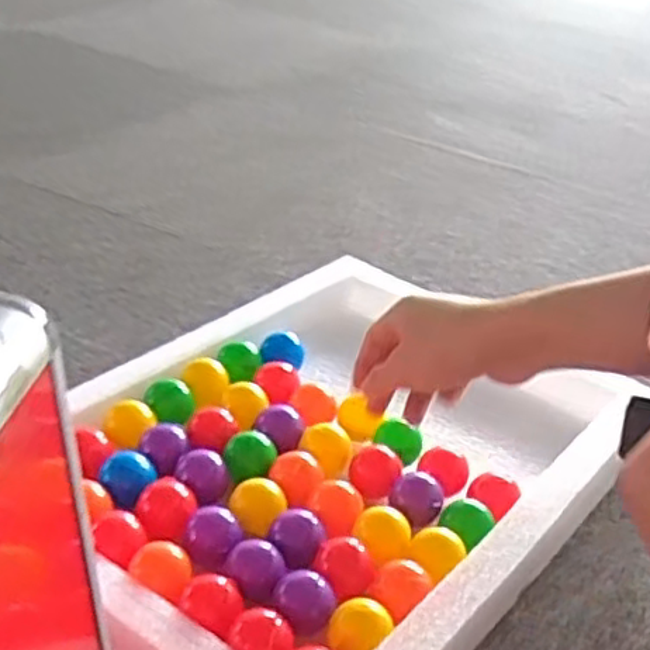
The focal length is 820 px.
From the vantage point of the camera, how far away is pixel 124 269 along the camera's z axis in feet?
2.908

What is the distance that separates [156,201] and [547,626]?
0.704 meters

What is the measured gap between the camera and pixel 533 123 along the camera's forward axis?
4.731 feet

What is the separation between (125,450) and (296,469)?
11.2 cm

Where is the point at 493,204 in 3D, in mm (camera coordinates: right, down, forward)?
(225, -153, 1135)

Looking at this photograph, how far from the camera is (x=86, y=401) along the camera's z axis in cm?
58.1

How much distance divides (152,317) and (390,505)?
37.2 cm

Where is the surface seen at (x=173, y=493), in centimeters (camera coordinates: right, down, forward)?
(-9.6, 10.7, 51.4)

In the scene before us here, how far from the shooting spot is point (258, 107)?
1374 millimetres

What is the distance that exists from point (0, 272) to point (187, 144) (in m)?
0.410

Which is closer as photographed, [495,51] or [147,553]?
[147,553]

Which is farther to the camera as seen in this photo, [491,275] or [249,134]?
[249,134]

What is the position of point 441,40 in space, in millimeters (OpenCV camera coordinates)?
(236, -553, 1780)

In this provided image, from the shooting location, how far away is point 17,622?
1.386 feet

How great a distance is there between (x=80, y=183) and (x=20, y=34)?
663mm

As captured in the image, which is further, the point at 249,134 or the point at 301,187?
the point at 249,134

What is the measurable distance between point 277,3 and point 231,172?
0.913 meters

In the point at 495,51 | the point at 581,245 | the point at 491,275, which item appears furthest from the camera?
the point at 495,51

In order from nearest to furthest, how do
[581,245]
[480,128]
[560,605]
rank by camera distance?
[560,605] → [581,245] → [480,128]

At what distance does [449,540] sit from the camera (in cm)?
49.0

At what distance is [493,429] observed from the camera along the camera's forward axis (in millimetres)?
696

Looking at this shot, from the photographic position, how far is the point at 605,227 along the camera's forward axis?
1.106 m

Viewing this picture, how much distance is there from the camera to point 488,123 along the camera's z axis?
1419 millimetres
